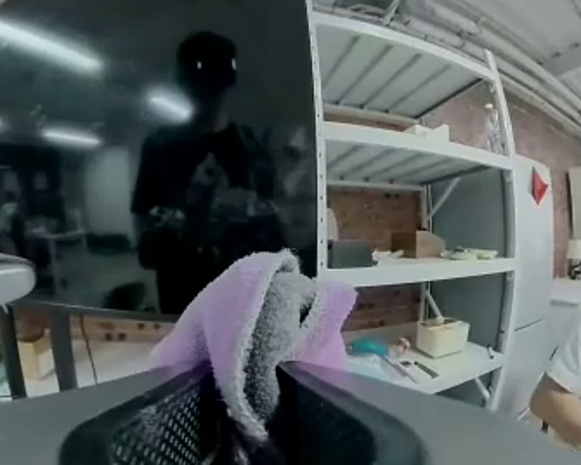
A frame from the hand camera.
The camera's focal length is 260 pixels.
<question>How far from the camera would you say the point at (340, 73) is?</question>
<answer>118.1 cm</answer>
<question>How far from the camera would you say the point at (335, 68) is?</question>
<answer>114.0 cm</answer>
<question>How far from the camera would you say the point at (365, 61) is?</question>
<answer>107.8 cm</answer>
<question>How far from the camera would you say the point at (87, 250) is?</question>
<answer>35.0 cm</answer>
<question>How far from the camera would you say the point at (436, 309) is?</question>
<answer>157.1 cm</answer>
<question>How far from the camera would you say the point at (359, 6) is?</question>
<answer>153.7 cm</answer>
